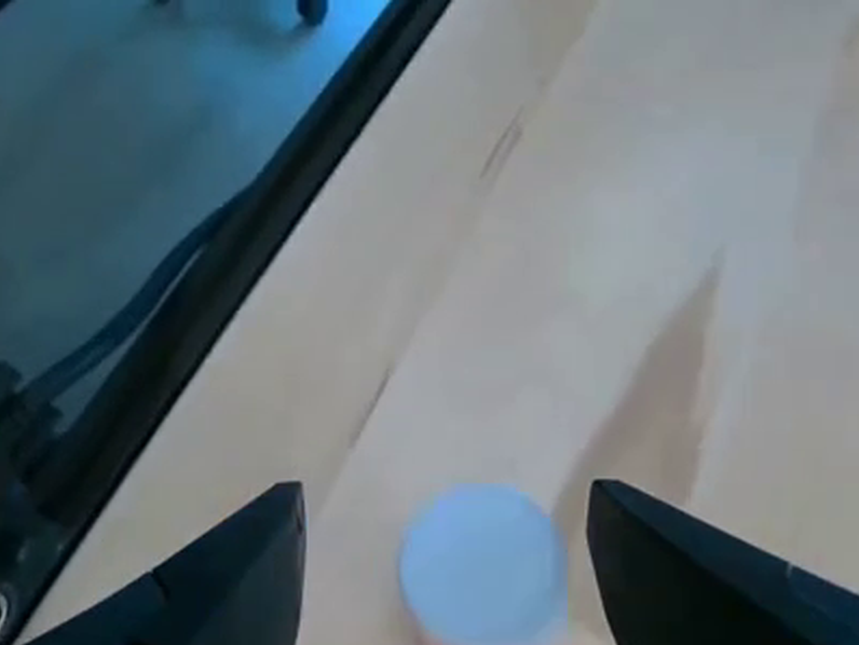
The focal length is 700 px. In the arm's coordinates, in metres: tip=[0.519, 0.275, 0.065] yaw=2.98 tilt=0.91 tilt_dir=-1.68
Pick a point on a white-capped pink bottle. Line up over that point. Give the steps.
White-capped pink bottle: pixel (482, 579)
Spot straight below the gripper: (458, 510)
Gap right in the picture: about 0.003 m
Gap up in the picture: about -0.011 m
Picture right, in the arm's axes = (cos(yaw), sin(yaw)) = (cos(2.98), sin(2.98)) = (-0.987, 0.161)
Picture up, in the arm's axes = (-sin(yaw), cos(yaw)) = (-0.161, -0.987)
Move = gap right * picture right + gap up * picture up = 0.003 * (-0.987, 0.161) + (-0.011) * (-0.161, -0.987) = (-0.001, 0.011) m
New position = tip + move = (0.519, 0.275) + (-0.001, 0.011) = (0.518, 0.286) m
Length of the move = sqrt((-0.001)^2 + 0.011^2) = 0.011 m
Lined up to begin with (within 0.02 m)? 0.011 < 0.02, so yes
